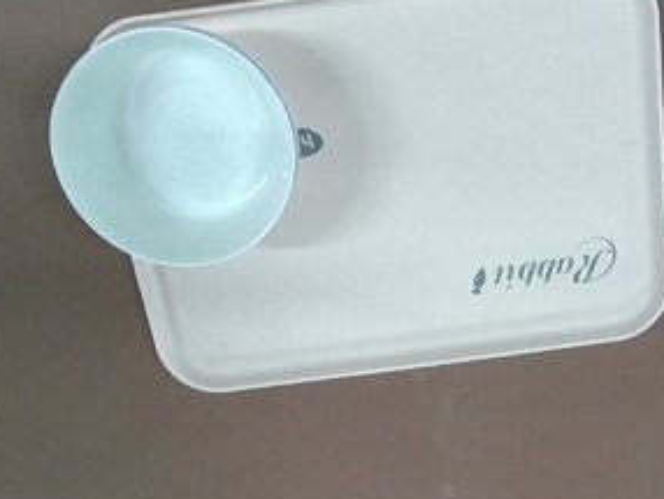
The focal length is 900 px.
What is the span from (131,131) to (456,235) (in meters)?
0.186

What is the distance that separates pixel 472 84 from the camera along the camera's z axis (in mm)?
490

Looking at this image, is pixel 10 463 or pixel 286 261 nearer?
pixel 286 261

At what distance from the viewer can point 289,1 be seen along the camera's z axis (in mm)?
484

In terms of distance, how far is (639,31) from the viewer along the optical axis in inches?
18.51

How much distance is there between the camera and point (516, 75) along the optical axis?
48.5 centimetres

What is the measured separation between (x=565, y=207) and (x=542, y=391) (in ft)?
0.393

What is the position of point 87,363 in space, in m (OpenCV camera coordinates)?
(-0.146, 0.069, 0.567)

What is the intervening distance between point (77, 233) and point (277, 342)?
0.426 ft

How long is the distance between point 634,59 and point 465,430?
248 millimetres

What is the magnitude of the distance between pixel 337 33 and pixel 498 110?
9.6cm

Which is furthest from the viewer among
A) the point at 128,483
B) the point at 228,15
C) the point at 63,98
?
the point at 128,483

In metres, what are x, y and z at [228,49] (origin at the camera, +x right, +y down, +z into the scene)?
(-0.048, -0.096, 0.451)

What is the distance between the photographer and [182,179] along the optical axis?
504 millimetres

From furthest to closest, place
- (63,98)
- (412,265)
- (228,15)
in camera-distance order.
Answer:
(412,265) → (228,15) → (63,98)

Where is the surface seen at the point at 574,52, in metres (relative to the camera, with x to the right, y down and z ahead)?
(0.132, -0.107, 0.478)

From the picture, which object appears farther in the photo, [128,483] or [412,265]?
[128,483]

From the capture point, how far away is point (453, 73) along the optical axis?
1.602ft

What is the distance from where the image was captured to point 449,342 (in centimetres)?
54.0

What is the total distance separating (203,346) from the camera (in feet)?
1.822

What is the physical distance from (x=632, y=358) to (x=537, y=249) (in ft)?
0.314

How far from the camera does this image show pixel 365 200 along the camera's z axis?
0.517m

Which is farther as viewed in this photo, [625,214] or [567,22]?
[625,214]
